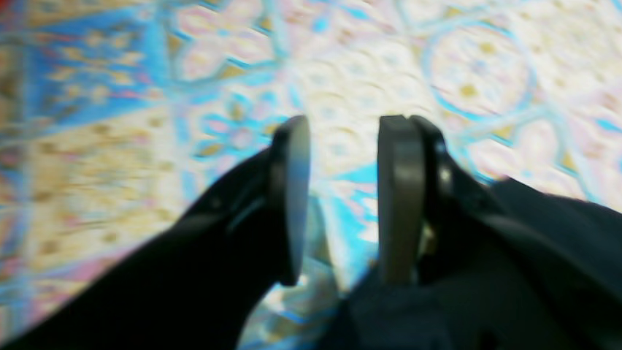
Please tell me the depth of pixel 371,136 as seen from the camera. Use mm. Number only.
273

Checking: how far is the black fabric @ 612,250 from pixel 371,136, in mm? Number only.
165

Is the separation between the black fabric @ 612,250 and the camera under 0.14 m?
no

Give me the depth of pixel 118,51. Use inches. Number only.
11.8

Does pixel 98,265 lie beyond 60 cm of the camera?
no

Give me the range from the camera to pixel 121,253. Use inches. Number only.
10.1

